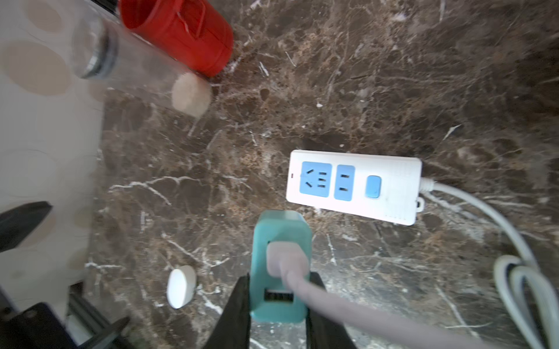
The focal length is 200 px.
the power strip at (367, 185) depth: 19 cm
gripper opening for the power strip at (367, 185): 6 cm
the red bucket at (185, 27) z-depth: 24 cm
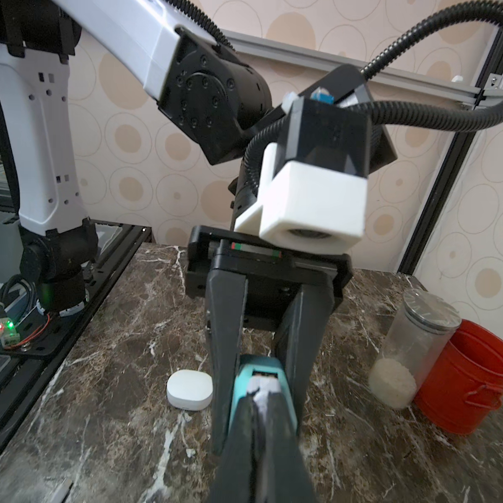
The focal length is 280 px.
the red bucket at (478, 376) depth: 35 cm
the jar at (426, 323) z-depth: 34 cm
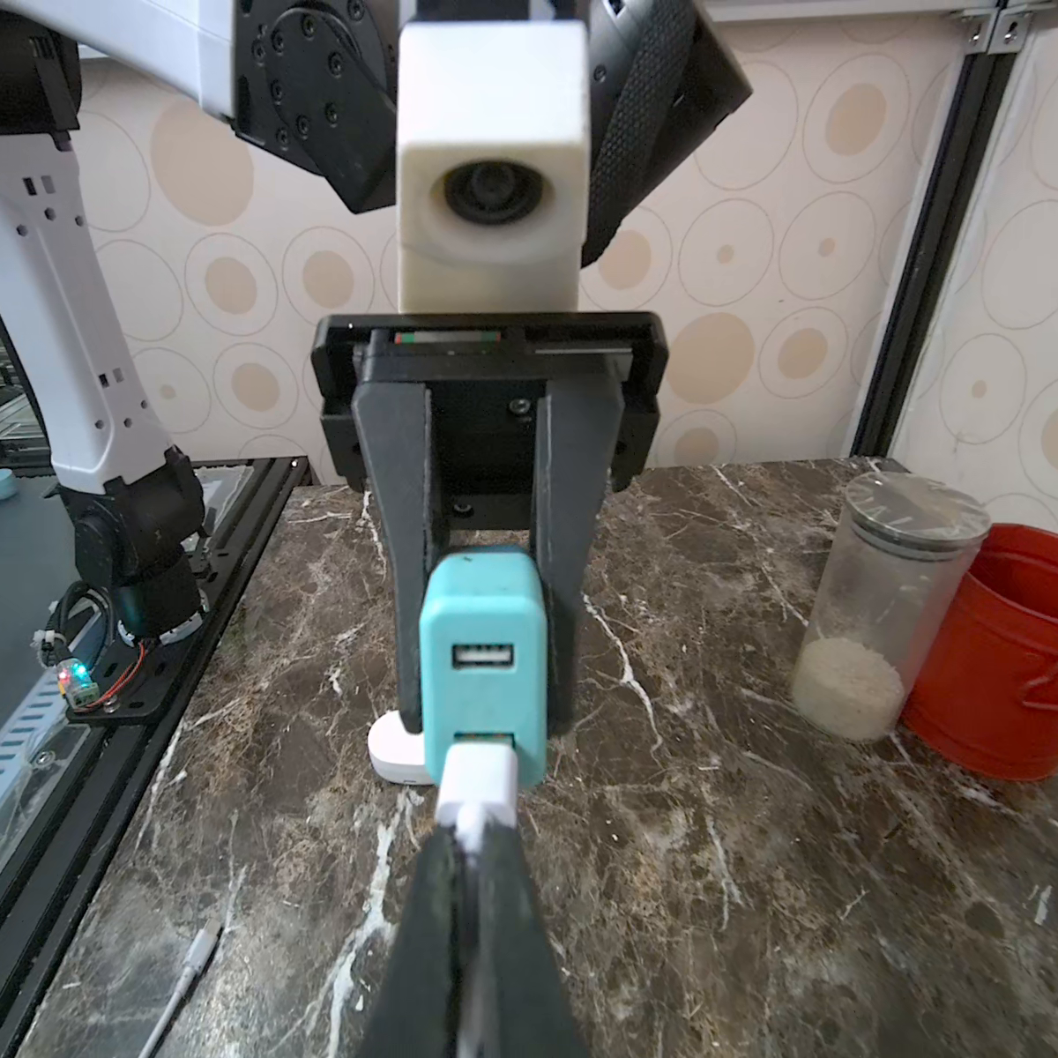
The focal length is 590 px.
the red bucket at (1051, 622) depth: 31 cm
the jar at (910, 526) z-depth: 31 cm
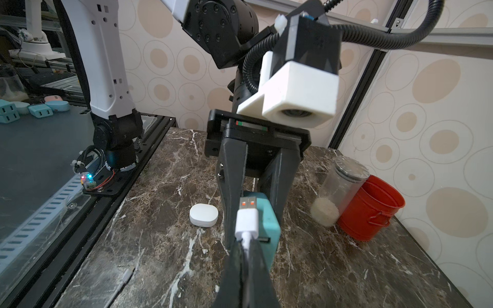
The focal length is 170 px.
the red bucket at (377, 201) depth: 35 cm
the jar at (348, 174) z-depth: 34 cm
